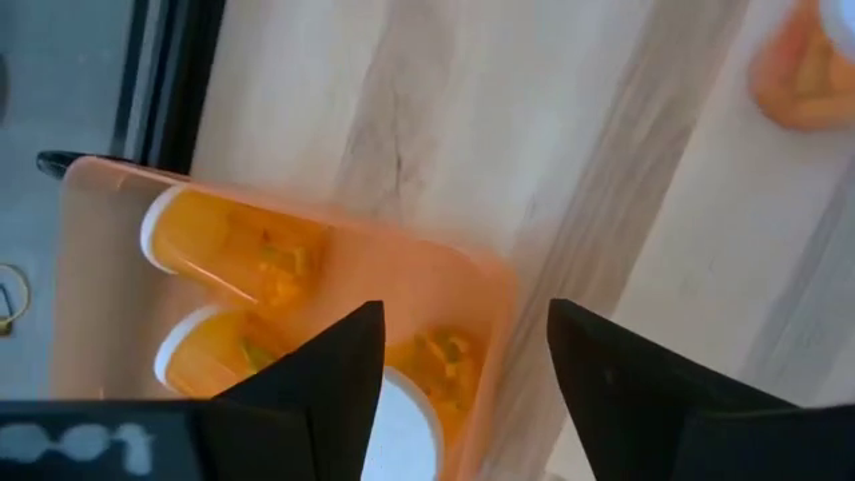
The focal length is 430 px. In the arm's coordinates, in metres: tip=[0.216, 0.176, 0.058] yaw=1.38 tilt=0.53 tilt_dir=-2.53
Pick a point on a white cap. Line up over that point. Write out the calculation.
White cap: pixel (405, 442)
Going straight down, the gripper lands at: (522, 294)
Offset right in the picture ≈ -0.018 m
Offset up in the picture ≈ -0.034 m
Picture right, in the arm's axes = (cos(yaw), sin(yaw)) = (cos(1.38), sin(1.38)) = (0.190, 0.982)
Picture up, in the arm's axes = (-sin(yaw), cos(yaw)) = (-0.982, 0.190)
Move = offset right × picture right + offset up × picture up = -0.018 × (0.190, 0.982) + (-0.034) × (-0.982, 0.190) = (0.030, -0.024) m
Target = tip + move = (0.216, 0.176) + (0.030, -0.024) = (0.246, 0.152) m
Distance to move = √(0.030² + (-0.024)²) = 0.038 m
Lined up to begin with (within 0.02 m)? 0.038 ≥ 0.02, so no
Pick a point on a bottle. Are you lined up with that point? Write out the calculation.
Bottle: pixel (803, 68)
Going straight down, the gripper lands at: (522, 294)
Offset right in the picture ≈ 0.087 m
Offset up in the picture ≈ 0.072 m
Picture right, in the arm's axes = (cos(yaw), sin(yaw)) = (cos(1.38), sin(1.38)) = (0.190, 0.982)
Picture up, in the arm's axes = (-sin(yaw), cos(yaw)) = (-0.982, 0.190)
Move = offset right × picture right + offset up × picture up = 0.087 × (0.190, 0.982) + 0.072 × (-0.982, 0.190) = (-0.054, 0.099) m
Target = tip + move = (0.216, 0.176) + (-0.054, 0.099) = (0.162, 0.275) m
Distance to move = √((-0.054)² + 0.099²) = 0.113 m
Lined up (within 0.02 m)? 0.113 ≥ 0.02, so no
